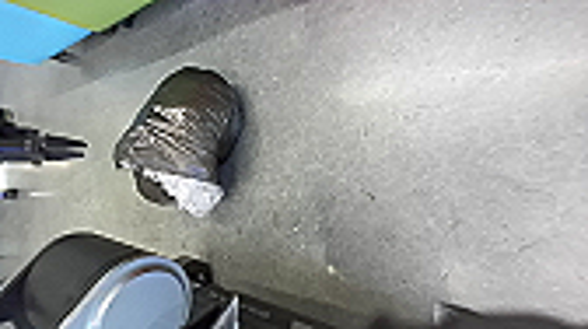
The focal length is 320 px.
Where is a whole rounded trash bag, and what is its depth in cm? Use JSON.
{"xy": [180, 138], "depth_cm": 66.8}
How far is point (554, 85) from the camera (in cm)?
47.4
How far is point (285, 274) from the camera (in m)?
0.715
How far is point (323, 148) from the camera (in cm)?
67.9
